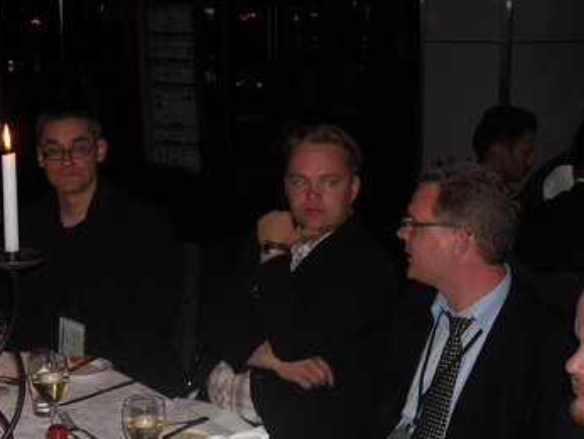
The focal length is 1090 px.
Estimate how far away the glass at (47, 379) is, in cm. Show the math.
Opposite edges: (42, 350), (52, 416)
True size ~ 14.1 cm
Apparent size = sqrt((52 - 42)**2 + (416 - 350)**2) = 67 px
Distance from the camera = focal length * true size / apparent size = 1090 * 14.1 / 67 = 229.4 cm
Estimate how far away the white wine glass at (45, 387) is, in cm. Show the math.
Opposite edges: (42, 350), (53, 417)
True size ~ 14.4 cm
Apparent size = sqrt((53 - 42)**2 + (417 - 350)**2) = 68 px
Distance from the camera = focal length * true size / apparent size = 1090 * 14.4 / 68 = 230.8 cm
